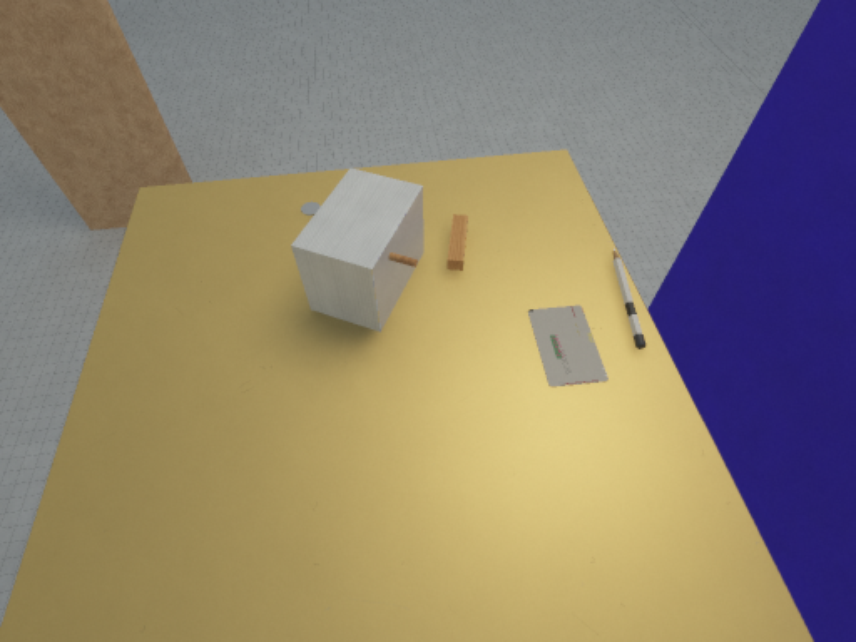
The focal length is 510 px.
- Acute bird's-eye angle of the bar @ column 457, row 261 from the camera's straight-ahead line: 7 degrees
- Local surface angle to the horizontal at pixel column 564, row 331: 0 degrees
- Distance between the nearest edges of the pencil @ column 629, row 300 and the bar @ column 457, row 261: 154 millimeters
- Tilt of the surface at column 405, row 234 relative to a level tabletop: 89 degrees
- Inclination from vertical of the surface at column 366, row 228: 90 degrees
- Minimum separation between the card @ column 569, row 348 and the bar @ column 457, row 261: 82 millimeters
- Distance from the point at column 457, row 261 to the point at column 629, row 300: 172 millimeters
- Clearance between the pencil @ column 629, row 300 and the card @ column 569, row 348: 34 millimeters
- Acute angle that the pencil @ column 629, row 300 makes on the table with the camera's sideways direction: 89 degrees
